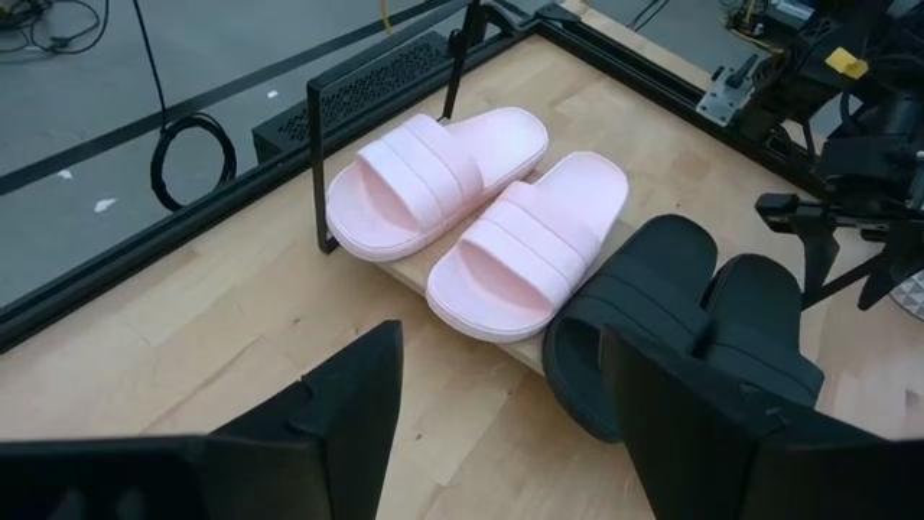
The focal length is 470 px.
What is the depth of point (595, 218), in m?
0.437
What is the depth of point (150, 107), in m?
1.606
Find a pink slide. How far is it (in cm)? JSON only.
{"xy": [428, 172], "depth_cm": 38.2}
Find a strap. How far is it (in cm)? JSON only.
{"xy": [485, 237], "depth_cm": 37.3}
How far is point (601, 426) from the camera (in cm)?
33.0
